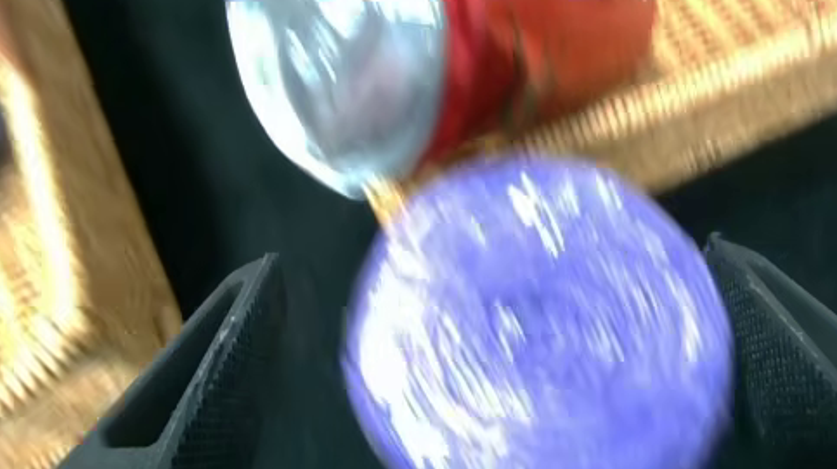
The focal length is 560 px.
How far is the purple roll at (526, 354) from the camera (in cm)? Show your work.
True size ≈ 6.1 cm
Opposite edges: (359, 421), (711, 281)
Size in the image = √((711 - 359)² + (421 - 281)²) = 379 px
Distance from the camera = focal length × true size / size in the image = 560 × 6.1 / 379 = 9.0 cm
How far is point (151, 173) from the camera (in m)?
0.23
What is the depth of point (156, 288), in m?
0.20
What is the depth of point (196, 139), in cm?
23.2
